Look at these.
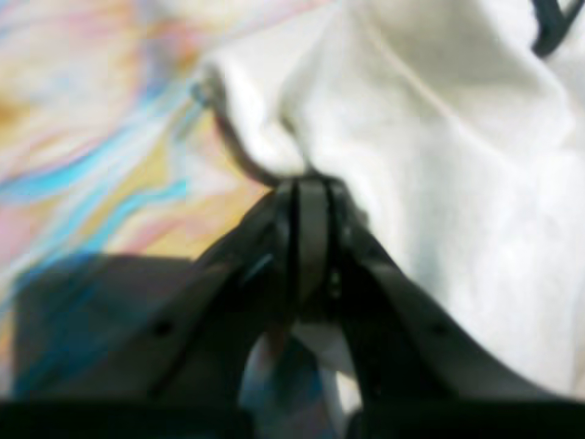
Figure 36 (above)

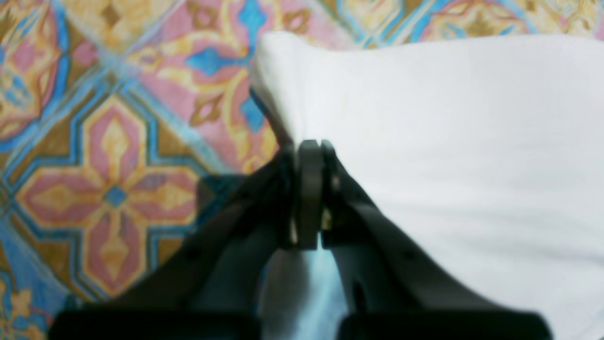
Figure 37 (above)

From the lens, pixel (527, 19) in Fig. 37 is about 14.6 cm away.
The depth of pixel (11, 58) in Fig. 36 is 8.6 cm.
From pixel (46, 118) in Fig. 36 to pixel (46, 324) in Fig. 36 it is 5.2 cm.
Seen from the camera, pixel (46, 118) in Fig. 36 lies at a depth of 8.8 cm.
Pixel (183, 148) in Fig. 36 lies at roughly 10.3 cm from the camera.
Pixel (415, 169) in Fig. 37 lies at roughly 13.2 cm from the camera.
